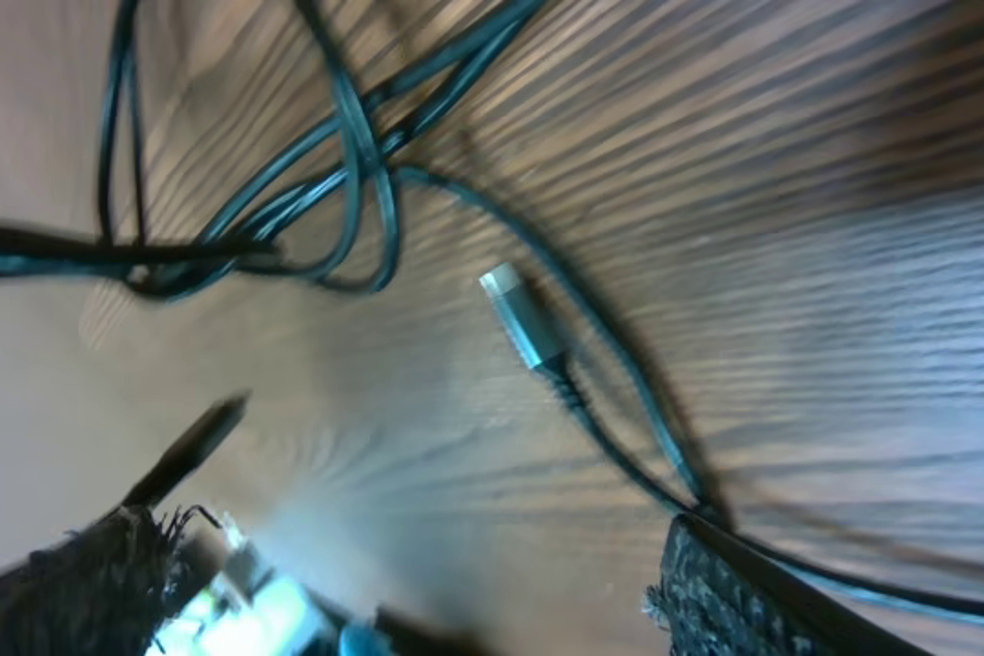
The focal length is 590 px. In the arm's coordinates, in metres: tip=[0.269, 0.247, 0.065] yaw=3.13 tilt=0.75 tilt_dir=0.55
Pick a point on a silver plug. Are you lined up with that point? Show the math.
Silver plug: pixel (512, 314)
Going straight down, the gripper lands at: (631, 290)
Error right in the image ≈ -0.027 m
Error up in the image ≈ -0.019 m
Image right, in the arm's axes = (cos(yaw), sin(yaw)) = (cos(3.13), sin(3.13)) = (-1.000, 0.012)
Image up, in the arm's axes = (-sin(yaw), cos(yaw)) = (-0.012, -1.000)
Move = error right × image right + error up × image up = -0.027 × (-1.000, 0.012) + (-0.019) × (-0.012, -1.000) = (0.027, 0.019) m
Goal = tip + move = (0.269, 0.247) + (0.027, 0.019) = (0.296, 0.266) m
Distance to move = √(0.027² + 0.019²) = 0.033 m
Lined up (within 0.02 m)? 0.033 ≥ 0.02, so no
